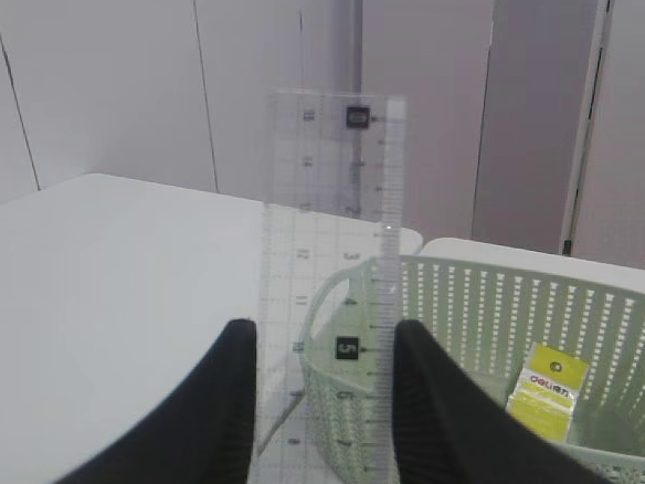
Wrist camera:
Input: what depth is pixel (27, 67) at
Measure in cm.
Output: approx. 77.3 centimetres
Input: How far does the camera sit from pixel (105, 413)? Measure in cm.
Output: approx. 40.2 centimetres
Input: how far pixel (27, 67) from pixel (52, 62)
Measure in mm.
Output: approx. 42 millimetres
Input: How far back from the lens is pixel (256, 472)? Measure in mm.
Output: approx. 119 millimetres
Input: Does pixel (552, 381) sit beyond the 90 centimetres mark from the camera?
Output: no
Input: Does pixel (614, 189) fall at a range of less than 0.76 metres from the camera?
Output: no
